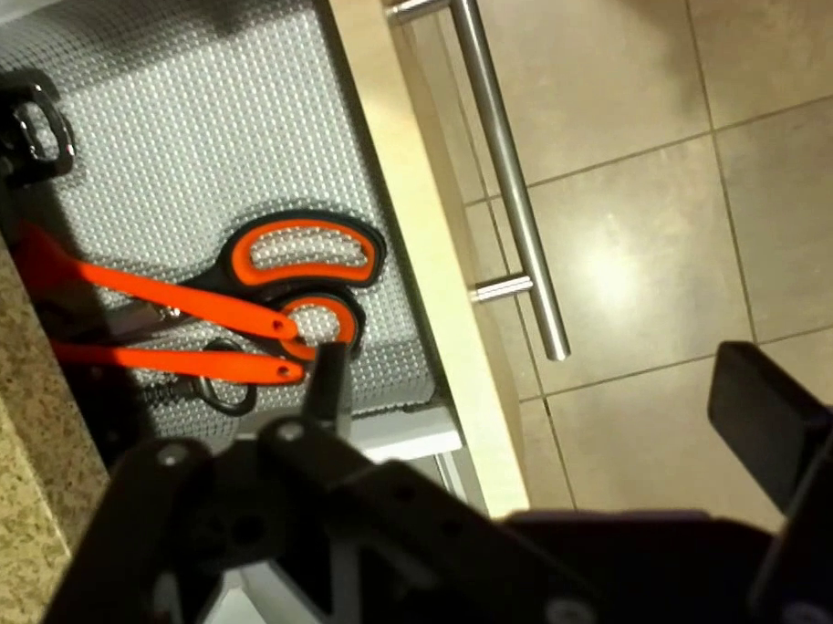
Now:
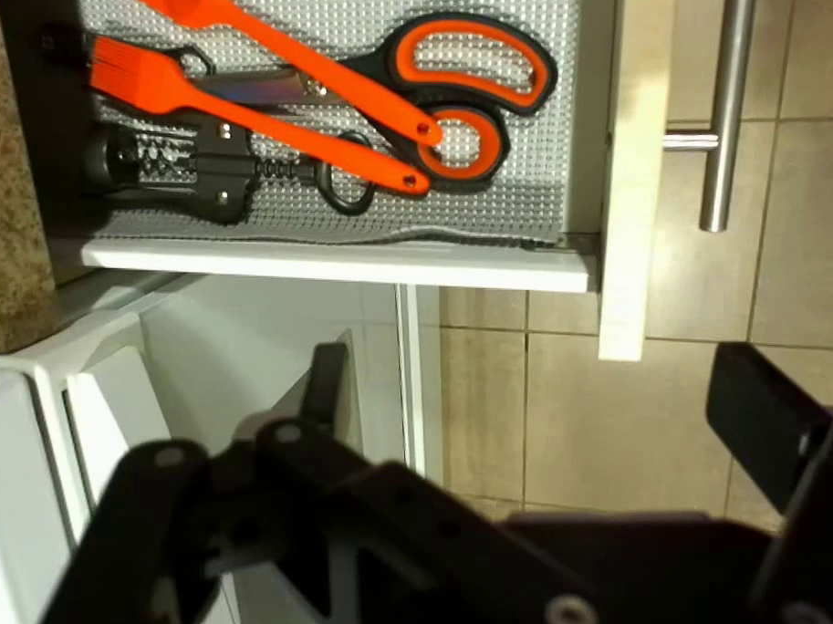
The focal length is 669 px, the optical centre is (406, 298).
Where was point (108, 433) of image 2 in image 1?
out of view
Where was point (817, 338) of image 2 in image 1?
[816, 318]
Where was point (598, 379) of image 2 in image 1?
[625, 419]
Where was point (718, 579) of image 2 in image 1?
on the gripper
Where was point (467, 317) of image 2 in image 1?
hidden
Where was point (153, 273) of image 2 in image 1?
hidden
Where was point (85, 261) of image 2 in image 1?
hidden
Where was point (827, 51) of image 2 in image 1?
[735, 60]
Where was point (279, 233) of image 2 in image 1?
hidden
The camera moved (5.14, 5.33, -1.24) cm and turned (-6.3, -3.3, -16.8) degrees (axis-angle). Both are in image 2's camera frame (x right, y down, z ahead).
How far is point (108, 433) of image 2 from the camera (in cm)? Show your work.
In image 1: out of view, so can't triangulate
Estimated depth: about 33.8 cm
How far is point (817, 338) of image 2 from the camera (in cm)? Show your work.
In image 1: (816, 318)
Lens distortion: small
With the camera's turn undone = (816, 318) rotated by (6.3, 3.3, 16.8) degrees = (854, 372)
Parallax in x = 854 - 817 = 37 px
Pixels from centre = 854 - 406 = 448 px
Depth = (focal length * move right - pixels from centre * move ahead) / parallax = (669 * 5.14 - 448 * (-1.24)) / 37 = (3438.66 - (-555.52)) / 37 = 3994.18 / 37 = 108.0 cm
